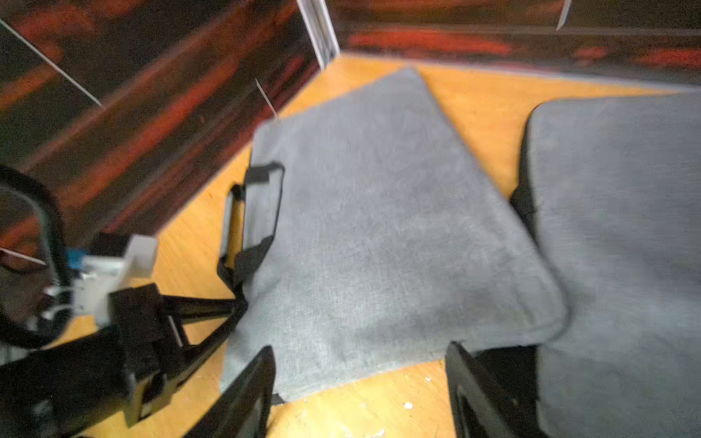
how far from the black carry handle seen at column 239, row 262 are the gripper tips right now
Give it in mm.
About 226 mm
